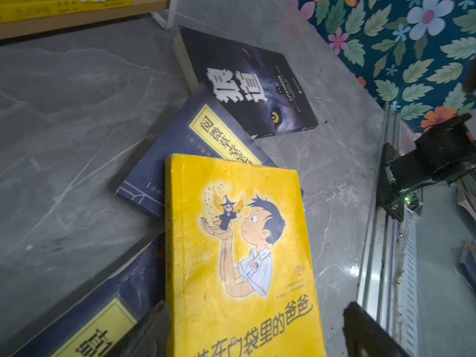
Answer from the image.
How far is the yellow label near (206, 125) laterally from where the fingertips are? I need it in centimetres.
Answer:
5.8 left
How far is the book near (242, 300) laterally from where the fingertips are? I need it in centimetres.
Answer:
1.5 left
Would the gripper still be short of the book near (242, 300) after advancing 2.5 cm in the direction it points?
Answer:
Yes.
how far do I still have to push forward to be even with the yellow label near (206, 125)
I need it in centimetres. Leave out the unit.
Answer:
17.0
